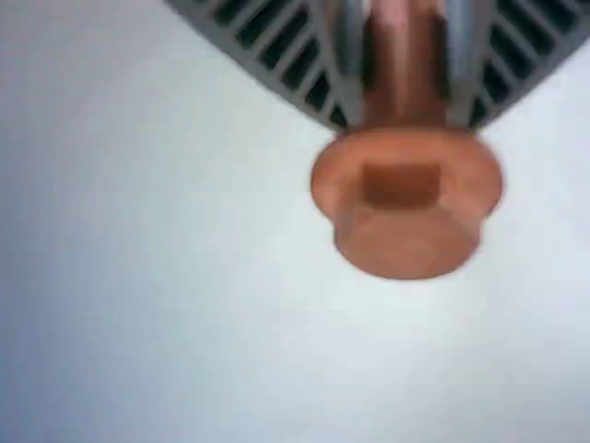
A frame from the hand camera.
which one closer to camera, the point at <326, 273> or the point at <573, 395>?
The point at <326, 273>.
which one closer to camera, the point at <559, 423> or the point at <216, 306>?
The point at <216, 306>.
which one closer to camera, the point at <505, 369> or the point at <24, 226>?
The point at <24, 226>.
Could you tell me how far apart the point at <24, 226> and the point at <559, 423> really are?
11.2 inches.
